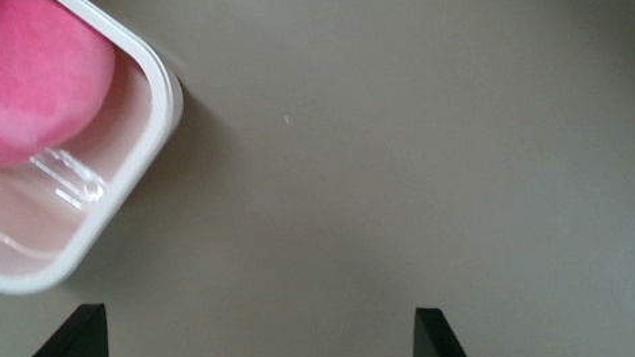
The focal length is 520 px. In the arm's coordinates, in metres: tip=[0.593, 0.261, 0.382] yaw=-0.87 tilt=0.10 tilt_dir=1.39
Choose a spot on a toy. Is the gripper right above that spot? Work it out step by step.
Toy: pixel (7, 73)
Where the gripper would land: (309, 172)
Gap right in the picture: about -0.244 m
Gap up in the picture: about 0.100 m
Picture right, in the arm's axes = (cos(yaw), sin(yaw)) = (cos(-0.87), sin(-0.87)) = (0.645, -0.764)
Picture up, in the arm's axes = (-sin(yaw), cos(yaw)) = (0.764, 0.645)
Move = gap right * picture right + gap up * picture up = -0.244 * (0.645, -0.764) + 0.100 * (0.764, 0.645) = (-0.081, 0.251) m
New position = tip + move = (0.593, 0.261) + (-0.081, 0.251) = (0.512, 0.512) m
Length of the move = sqrt((-0.081)^2 + 0.251^2) = 0.264 m
Lined up (within 0.02 m)? 0.264 >= 0.02, so no
